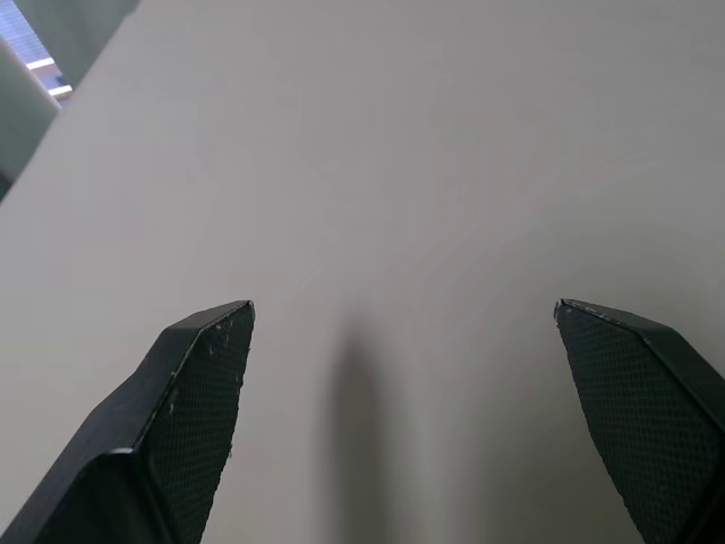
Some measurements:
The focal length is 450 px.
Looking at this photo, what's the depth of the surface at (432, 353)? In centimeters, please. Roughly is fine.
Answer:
It's roughly 12 cm from the lens.
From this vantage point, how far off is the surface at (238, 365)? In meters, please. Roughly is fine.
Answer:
Depth: 0.09 m.
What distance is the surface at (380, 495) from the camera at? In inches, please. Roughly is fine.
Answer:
It's about 4 in away.
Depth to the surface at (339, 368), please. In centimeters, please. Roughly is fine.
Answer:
I'd estimate 12 cm.
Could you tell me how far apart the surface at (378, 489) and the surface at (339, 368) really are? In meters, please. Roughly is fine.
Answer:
Around 0.03 m, point to point.
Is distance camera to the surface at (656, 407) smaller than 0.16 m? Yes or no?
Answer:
yes
